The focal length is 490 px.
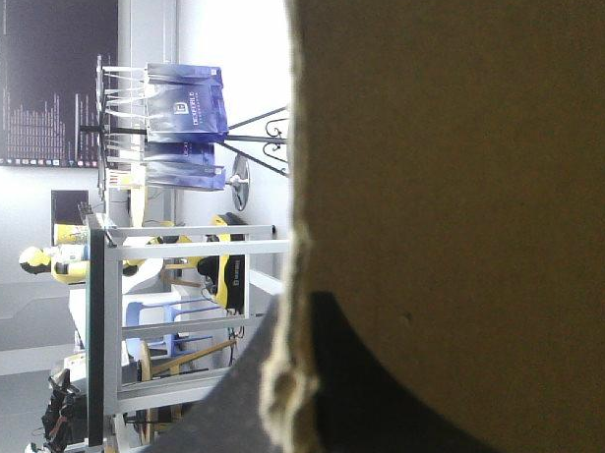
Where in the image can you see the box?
[459,186]

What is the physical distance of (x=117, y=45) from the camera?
17.466 feet

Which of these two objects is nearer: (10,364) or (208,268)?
(208,268)

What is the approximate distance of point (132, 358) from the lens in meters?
3.623

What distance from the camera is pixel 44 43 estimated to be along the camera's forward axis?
509.1cm

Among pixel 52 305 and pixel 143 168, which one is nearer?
pixel 143 168

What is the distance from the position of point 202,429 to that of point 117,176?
3.628 meters

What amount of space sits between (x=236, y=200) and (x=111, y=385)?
2.119 m

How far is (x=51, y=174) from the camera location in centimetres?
545.0

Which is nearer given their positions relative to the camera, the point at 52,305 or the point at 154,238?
the point at 154,238

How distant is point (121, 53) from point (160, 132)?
3585mm

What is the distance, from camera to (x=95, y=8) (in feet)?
17.000

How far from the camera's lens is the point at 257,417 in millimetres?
70

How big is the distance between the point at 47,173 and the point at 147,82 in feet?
12.257

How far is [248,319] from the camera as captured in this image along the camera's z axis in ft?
11.357

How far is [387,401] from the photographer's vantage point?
2.89 inches

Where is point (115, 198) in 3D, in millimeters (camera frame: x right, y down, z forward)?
(-1798, -267, 4676)

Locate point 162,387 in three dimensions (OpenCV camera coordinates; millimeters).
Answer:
(-584, 673, 2080)
